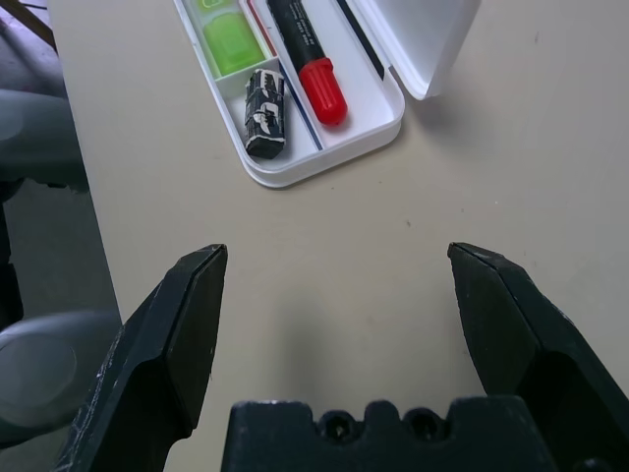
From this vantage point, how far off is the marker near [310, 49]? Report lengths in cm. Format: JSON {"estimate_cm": 20.0}
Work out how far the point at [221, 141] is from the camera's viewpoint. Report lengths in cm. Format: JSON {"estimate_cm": 20.5}
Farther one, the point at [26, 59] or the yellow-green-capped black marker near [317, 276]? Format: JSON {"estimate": null}
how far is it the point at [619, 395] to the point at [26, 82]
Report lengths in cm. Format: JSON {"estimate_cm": 149.0}
